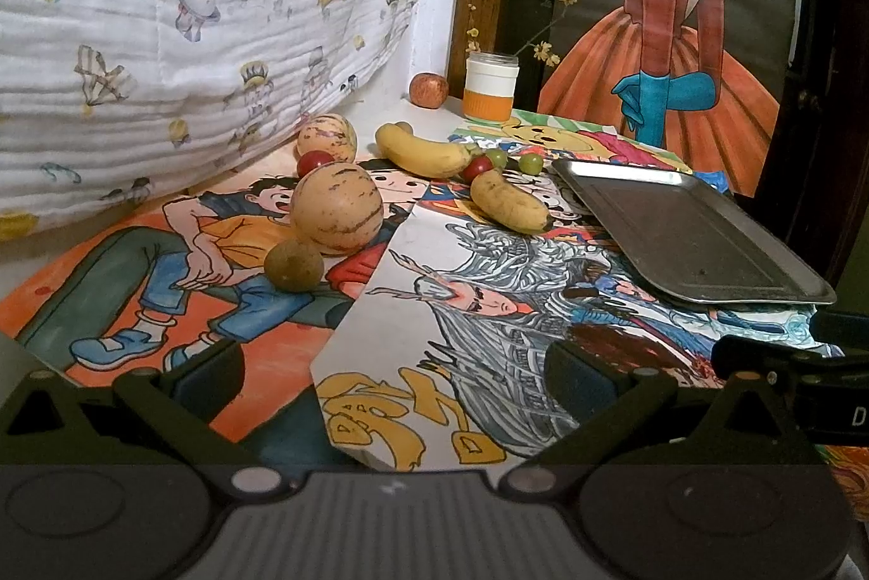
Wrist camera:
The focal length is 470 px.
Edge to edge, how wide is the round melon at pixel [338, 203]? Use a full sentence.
Edge to edge, the round melon at pixel [338, 203] spans 2.0 in.
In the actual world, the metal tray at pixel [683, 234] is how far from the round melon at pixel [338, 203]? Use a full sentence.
As the crow flies, the metal tray at pixel [683, 234] to the round melon at pixel [338, 203] is 12.3 in.
